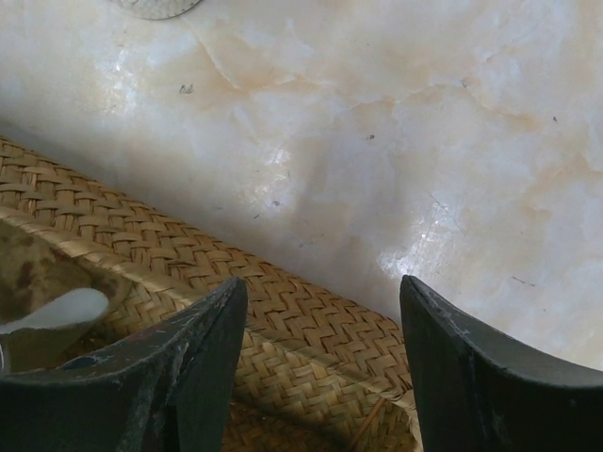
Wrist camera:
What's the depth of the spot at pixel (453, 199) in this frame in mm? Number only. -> 188
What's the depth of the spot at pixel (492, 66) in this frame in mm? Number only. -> 171
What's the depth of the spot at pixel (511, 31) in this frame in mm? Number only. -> 166
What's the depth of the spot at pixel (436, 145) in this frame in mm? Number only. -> 183
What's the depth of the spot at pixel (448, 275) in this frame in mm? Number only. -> 199
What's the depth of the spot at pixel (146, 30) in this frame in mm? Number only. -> 187
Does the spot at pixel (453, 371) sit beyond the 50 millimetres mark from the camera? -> yes
